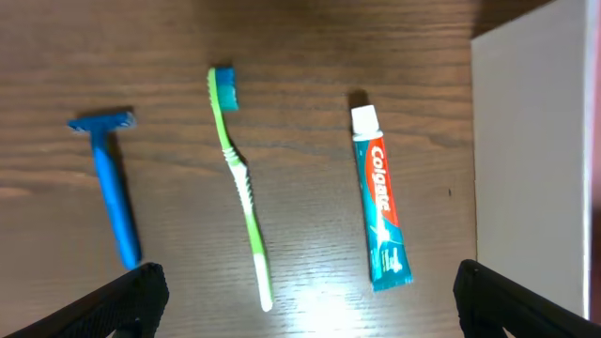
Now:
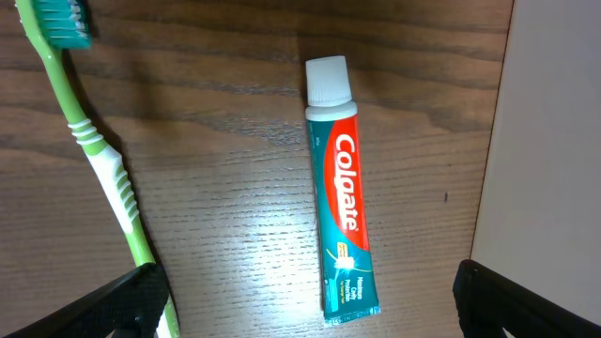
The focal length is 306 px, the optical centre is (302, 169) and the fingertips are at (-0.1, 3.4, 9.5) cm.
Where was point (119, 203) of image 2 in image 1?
[245, 195]
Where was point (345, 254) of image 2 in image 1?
[382, 228]
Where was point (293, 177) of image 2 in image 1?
[345, 180]
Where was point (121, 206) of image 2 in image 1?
[246, 197]
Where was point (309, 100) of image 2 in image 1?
[354, 130]
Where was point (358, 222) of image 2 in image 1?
[389, 205]
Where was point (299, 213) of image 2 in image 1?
[350, 204]
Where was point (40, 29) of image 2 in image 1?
[218, 100]
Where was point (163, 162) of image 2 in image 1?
[268, 172]
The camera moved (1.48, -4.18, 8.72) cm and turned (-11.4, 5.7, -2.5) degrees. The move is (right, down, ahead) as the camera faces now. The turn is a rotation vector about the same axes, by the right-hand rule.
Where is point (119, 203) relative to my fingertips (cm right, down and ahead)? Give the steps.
In image 1: (245, 195)
Lens distortion: small
Corrected for the turn = (245, 195) rotated by (11.4, -5.7, 2.5) degrees = (213, 130)
Shift in x = 213 - 119 = 94 px
Pixels from centre = 213 - 302 = -89 px
Depth = (focal length * move right - pixels from centre * move ahead) / shift = (306 * 1.48 - (-89) * 8.72) / 94 = (452.88 - (-776.08)) / 94 = 1228.96 / 94 = 13.1 cm
Right of the camera = (x - centre x) * depth / focal length = (119 - 302) * 13.1 / 306 = -7.8 cm
Down from the camera = (y - centre y) * depth / focal length = (203 - 169) * 13.1 / 306 = 1.5 cm
Offset = (right, down, depth) - fingertips = (-7.8, 1.5, 13.1) - (-0.1, 3.4, 9.5) = (-7.7, -1.9, 3.6) cm
Would the fingertips close on that exact spot? no
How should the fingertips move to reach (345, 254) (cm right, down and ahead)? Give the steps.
In image 1: (382, 228)
Lens distortion: small
Corrected for the turn = (382, 228) rotated by (11.4, -5.7, 2.5) degrees = (348, 168)
Shift in y = 168 - 254 = -86 px
Pixels from centre = 168 - 169 = -1 px
Depth = (focal length * move down - pixels from centre * move ahead) / shift = (306 * (-4.18) - (-1) * 8.72) / (-86) = (-1279.08 - (-8.72)) / (-86) = -1270.36 / (-86) = 14.8 cm
Right of the camera = (x - centre x) * depth / focal length = (345 - 302) * 14.8 / 306 = 2.1 cm
Down from the camera = (y - centre y) * depth / focal length = (254 - 169) * 14.8 / 306 = 4.1 cm
Offset = (right, down, depth) - fingertips = (2.1, 4.1, 14.8) - (-0.1, 3.4, 9.5) = (2.2, 0.7, 5.3) cm
Would the fingertips close on that exact spot? no
